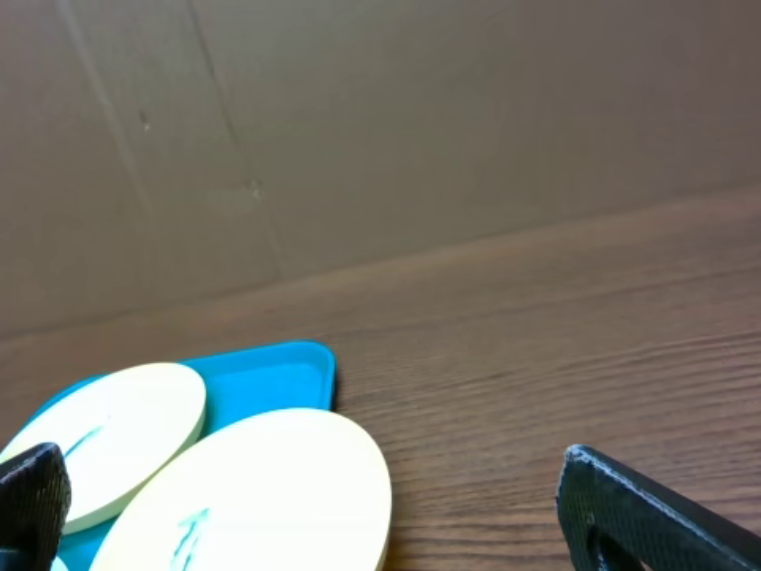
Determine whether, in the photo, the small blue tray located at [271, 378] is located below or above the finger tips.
In the photo, the small blue tray located at [271, 378] is above the finger tips.

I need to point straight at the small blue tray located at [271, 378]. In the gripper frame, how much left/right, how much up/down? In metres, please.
Move 0.04 metres left and 0.19 metres down.

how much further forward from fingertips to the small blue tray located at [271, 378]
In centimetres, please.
Approx. 31 centimetres.

